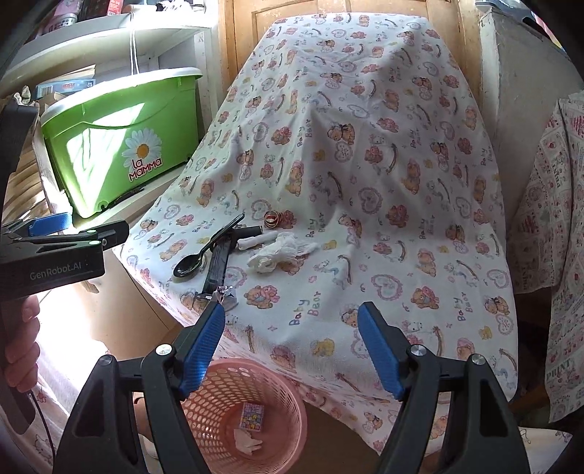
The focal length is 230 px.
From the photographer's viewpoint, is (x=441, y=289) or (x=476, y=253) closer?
(x=441, y=289)

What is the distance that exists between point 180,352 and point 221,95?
2.120 feet

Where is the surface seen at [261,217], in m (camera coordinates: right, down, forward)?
(-0.043, -0.040, 0.321)

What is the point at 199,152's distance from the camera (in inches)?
17.24

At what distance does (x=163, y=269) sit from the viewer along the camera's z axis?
24.5 centimetres

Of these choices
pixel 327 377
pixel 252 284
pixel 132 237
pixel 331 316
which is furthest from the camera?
pixel 132 237

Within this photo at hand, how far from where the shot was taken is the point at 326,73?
288 millimetres

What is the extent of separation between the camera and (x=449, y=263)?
0.227 metres

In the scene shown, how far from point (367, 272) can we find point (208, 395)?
0.401 m

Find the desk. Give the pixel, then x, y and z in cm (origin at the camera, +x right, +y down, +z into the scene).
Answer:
[450, 298], at (16.6, 5.5, 18.7)

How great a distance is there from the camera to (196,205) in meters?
0.357

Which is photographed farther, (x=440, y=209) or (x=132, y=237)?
(x=132, y=237)

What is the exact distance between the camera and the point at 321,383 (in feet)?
0.551

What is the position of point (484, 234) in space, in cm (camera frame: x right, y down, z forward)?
(29.1, -1.7, 24.5)

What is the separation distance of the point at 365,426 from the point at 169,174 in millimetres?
682

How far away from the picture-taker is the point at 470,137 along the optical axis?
260 millimetres

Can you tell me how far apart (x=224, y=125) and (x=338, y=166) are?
0.279m

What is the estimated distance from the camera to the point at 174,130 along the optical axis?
0.469 metres
